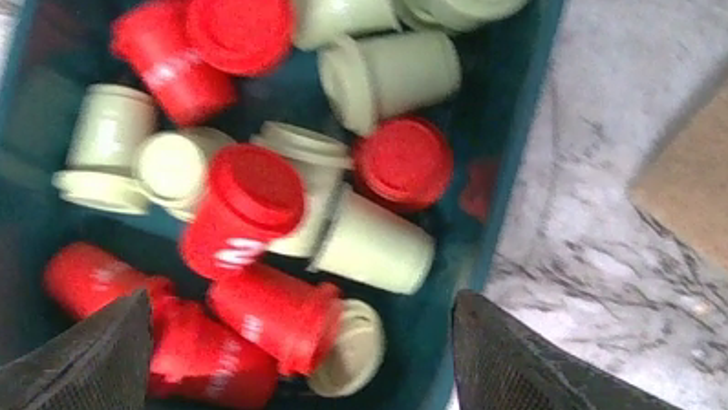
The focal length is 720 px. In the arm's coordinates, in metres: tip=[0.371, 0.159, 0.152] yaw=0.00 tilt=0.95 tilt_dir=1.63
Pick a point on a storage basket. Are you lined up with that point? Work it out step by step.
Storage basket: pixel (542, 59)
Spot straight below the gripper: (320, 300)
Offset right in the image ≈ 0.068 m
Offset up in the image ≈ 0.073 m
Image right, in the arm's axes = (cos(yaw), sin(yaw)) = (cos(0.00), sin(0.00)) = (1.000, 0.000)
Image up, in the arm's axes = (-sin(yaw), cos(yaw)) = (0.000, 1.000)
Move = offset right · image right + offset up · image up = 0.068 · (1.000, 0.000) + 0.073 · (0.000, 1.000) = (0.068, 0.073) m
New position = tip + move = (0.371, 0.159) + (0.068, 0.073) = (0.439, 0.232) m
Distance to move = √(0.068² + 0.073²) = 0.100 m
Lined up (within 0.02 m)? 0.100 ≥ 0.02, so no
